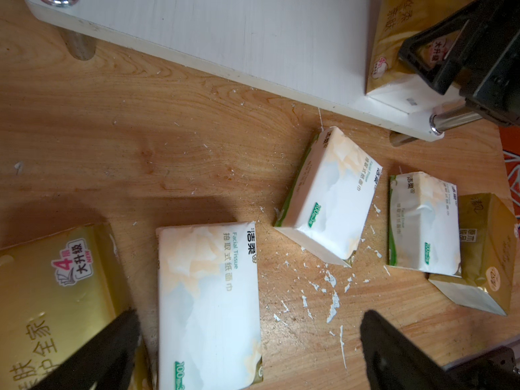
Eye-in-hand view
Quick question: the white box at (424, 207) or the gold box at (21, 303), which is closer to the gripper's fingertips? The gold box.
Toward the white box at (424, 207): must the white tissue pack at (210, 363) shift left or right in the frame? Right.
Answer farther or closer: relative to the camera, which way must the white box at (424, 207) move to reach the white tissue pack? Closer.
